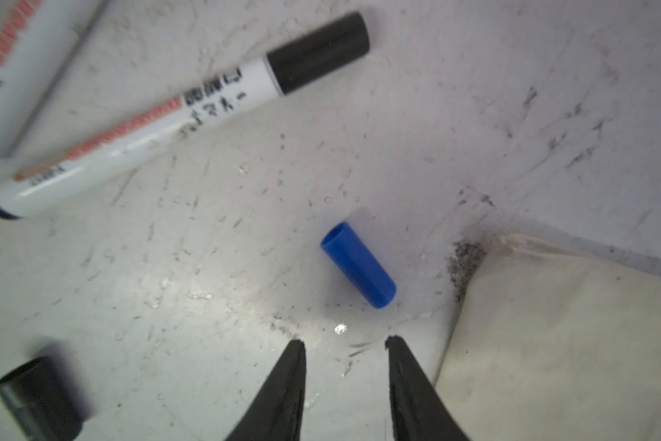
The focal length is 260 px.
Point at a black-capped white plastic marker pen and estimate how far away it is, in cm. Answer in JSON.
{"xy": [268, 77], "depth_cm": 8.5}
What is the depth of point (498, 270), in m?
0.11
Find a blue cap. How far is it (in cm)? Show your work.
Position in the image: (342, 244)
Endpoints: (347, 276), (373, 255)
Size in pixels = sqrt((373 - 347)**2 + (276 - 255)**2) = 33 px
Real size ~ 1.3 cm
Depth = focal length * real size / size in pixels = 260 * 1.3 / 33 = 10.2 cm
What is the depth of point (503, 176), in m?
0.11
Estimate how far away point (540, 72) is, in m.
0.10
